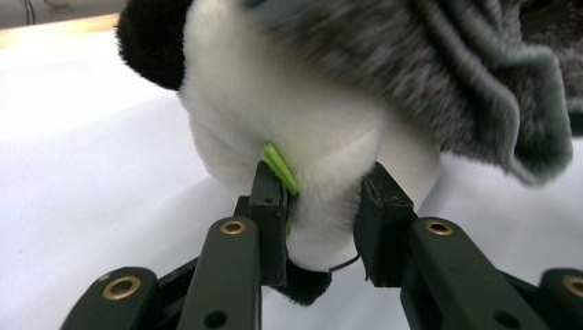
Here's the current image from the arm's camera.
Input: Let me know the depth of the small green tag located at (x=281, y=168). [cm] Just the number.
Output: 9.2
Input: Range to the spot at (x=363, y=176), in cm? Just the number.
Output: 9.1
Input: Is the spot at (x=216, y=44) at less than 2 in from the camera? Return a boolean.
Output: false
